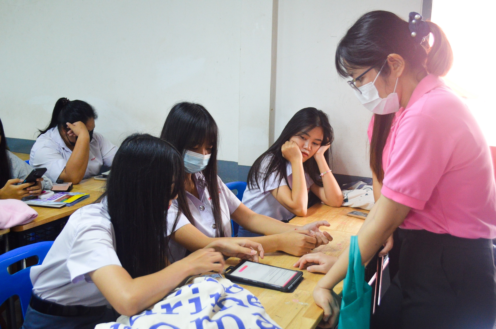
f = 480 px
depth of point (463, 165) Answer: 3.6 feet
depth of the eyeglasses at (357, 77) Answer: 4.1 feet
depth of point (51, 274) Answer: 4.1 feet
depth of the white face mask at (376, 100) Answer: 4.2 feet
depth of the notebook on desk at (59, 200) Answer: 7.4 feet
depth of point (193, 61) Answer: 9.5 feet
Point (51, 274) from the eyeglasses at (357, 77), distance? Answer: 3.1 feet
